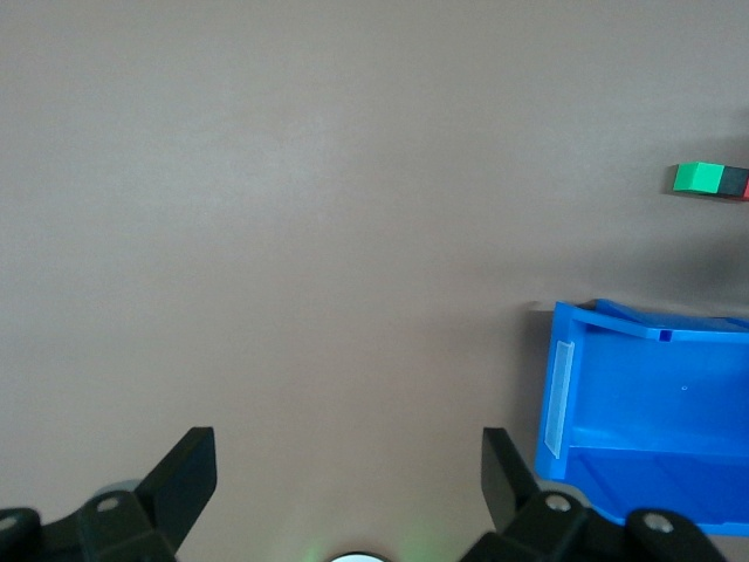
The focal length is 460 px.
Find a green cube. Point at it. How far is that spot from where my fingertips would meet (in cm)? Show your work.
Where the fingertips would meet: pixel (349, 457), depth ≈ 16.4 cm
Green cube: pixel (695, 176), depth ≈ 54.4 cm
Forward = object depth - fingertip depth = 54.4 - 16.4 = 38.0 cm
Right of the fingertips ≈ 39.5 cm
Down from the fingertips ≈ -19.5 cm
Straight-line distance = √(forward² + right² + down²) = √(38.0² + 39.5² + (-19.5)²) = 58.2 cm
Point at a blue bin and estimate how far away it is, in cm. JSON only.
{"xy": [646, 412], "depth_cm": 64.6}
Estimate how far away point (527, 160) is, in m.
0.591
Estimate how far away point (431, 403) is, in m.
0.654
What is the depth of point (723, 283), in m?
0.610
